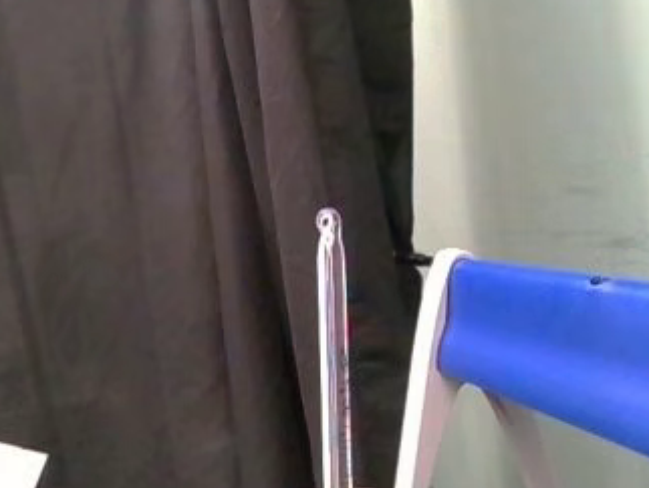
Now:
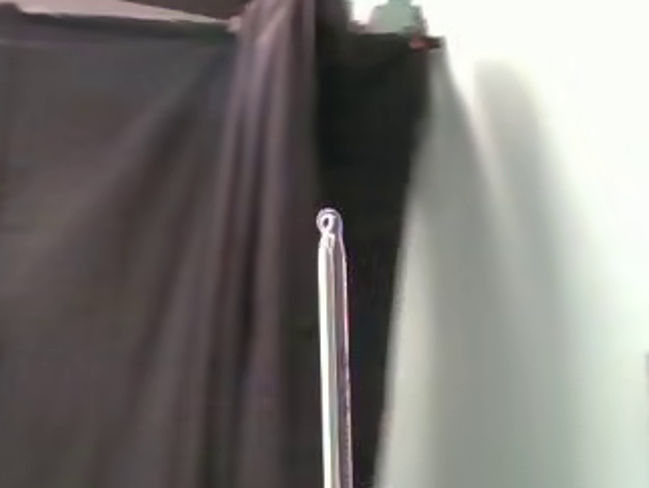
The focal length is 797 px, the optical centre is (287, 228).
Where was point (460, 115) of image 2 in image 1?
out of view
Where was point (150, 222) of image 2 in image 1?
out of view
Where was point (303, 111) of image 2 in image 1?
out of view
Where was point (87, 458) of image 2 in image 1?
[107, 130]
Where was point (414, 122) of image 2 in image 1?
out of view
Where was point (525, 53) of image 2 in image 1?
out of view
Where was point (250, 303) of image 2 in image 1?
out of view
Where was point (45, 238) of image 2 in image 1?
out of view
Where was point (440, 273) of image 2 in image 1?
out of view
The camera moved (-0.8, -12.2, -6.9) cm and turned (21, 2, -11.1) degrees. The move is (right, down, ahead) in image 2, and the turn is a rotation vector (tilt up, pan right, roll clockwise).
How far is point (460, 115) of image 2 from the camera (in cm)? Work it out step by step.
Same point in image 1: out of view, so can't triangulate
Depth by eye ≈ 132.6 cm
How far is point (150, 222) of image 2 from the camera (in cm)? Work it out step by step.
Same point in image 1: out of view, so can't triangulate
Depth by eye ≈ 131.2 cm
